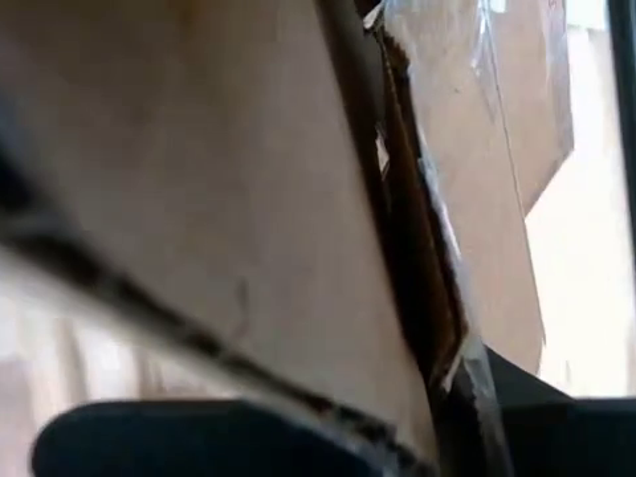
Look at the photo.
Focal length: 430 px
Who's closer to the camera, the point at <590, 437> or the point at <534, 179>?
A: the point at <534, 179> B: the point at <590, 437>

B

Depth to the point at <138, 415>, please.
A: 3.6 cm B: 1.6 cm

A

need distance the point at <27, 337> to the point at <534, 179>
A: 25.4 cm B: 37.3 cm

B

Need the closer of the point at <27, 337> and the point at <565, 355> to the camera.
A: the point at <565, 355> B: the point at <27, 337>

B

